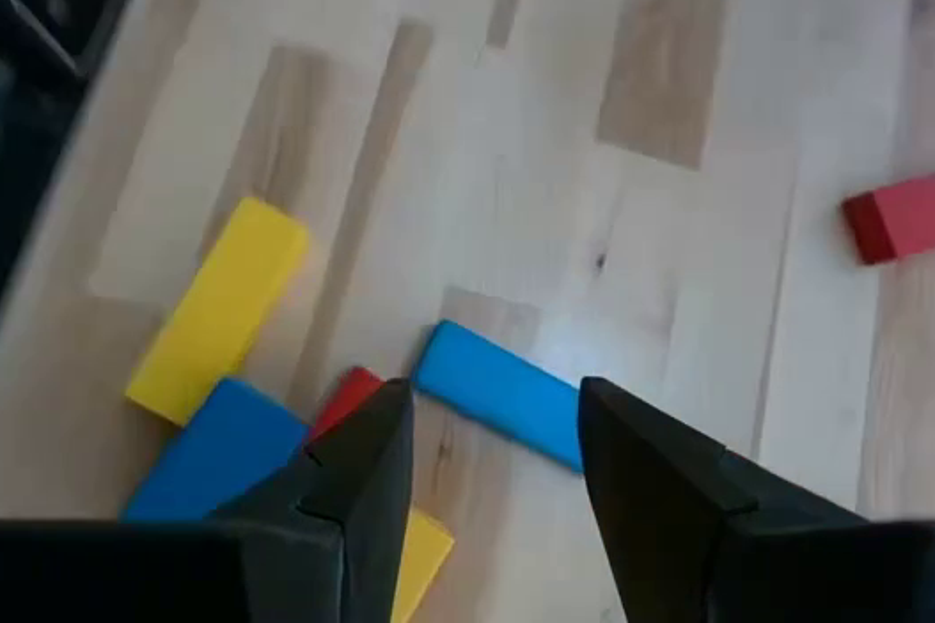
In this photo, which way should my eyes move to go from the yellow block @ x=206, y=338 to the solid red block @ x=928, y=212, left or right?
Right.
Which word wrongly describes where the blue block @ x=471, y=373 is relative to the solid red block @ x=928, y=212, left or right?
Right.
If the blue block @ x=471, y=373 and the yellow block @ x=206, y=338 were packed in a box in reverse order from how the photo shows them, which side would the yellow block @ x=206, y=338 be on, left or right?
Right.
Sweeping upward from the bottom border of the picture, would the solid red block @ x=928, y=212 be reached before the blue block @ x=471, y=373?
No.
